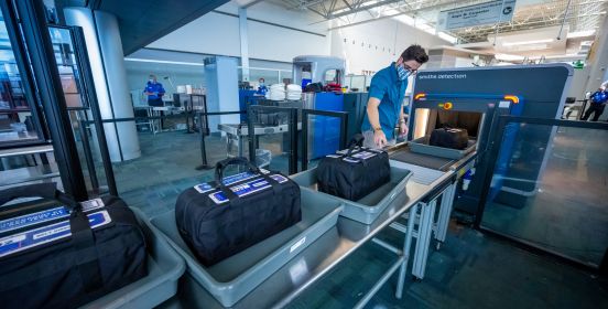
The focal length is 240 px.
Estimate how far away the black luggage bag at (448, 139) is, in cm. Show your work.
Edge pixels: (430, 135), (468, 139)
True size ~ 32.4 cm
Size in the image = sqrt((468 - 430)**2 + (139 - 135)**2) = 38 px
Depth = focal length * true size / size in the image = 240 * 32.4 / 38 = 204.6 cm
